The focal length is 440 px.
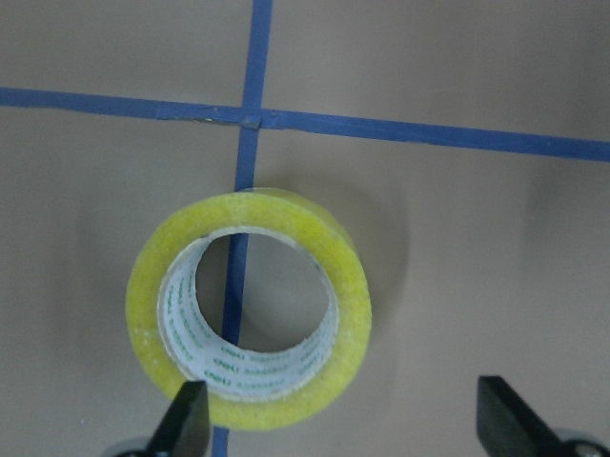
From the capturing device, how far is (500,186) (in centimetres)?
22.8

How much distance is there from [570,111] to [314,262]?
0.151 metres

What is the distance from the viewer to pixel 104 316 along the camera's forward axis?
254 mm

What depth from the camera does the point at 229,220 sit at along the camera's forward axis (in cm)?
19.1

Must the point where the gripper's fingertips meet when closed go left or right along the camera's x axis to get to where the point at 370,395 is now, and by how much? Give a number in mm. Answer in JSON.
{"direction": "right", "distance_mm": 24}

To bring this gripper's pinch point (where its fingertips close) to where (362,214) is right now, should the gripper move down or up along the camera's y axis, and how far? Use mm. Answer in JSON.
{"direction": "up", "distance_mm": 66}

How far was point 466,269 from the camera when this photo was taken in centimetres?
23.5

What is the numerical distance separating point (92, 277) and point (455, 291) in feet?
0.662

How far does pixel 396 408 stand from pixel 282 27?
215 millimetres

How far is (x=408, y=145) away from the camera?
0.748 feet

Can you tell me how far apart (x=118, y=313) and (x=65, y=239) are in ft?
0.169

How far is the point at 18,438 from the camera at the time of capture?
270 millimetres

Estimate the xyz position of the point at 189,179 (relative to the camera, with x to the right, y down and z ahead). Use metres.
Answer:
(-0.063, -0.027, 0.239)

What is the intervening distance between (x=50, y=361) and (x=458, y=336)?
9.29 inches

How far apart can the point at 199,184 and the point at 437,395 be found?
176 millimetres

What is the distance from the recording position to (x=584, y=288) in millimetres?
232

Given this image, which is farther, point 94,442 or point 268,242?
point 94,442

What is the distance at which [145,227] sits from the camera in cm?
24.5

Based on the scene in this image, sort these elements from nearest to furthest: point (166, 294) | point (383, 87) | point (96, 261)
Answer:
point (166, 294), point (383, 87), point (96, 261)

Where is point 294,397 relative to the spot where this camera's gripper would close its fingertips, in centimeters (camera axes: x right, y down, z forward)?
(-1.7, 1.9, 4.1)

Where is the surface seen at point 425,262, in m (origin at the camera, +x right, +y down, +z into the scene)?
(0.064, 0.017, 0.236)

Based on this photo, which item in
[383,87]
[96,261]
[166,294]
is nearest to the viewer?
[166,294]

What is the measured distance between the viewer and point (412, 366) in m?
0.245

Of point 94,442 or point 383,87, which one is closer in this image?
point 383,87

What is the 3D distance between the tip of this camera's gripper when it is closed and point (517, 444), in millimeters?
61

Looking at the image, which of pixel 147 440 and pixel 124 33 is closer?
pixel 124 33

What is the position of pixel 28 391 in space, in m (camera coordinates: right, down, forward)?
(-0.168, 0.098, 0.265)
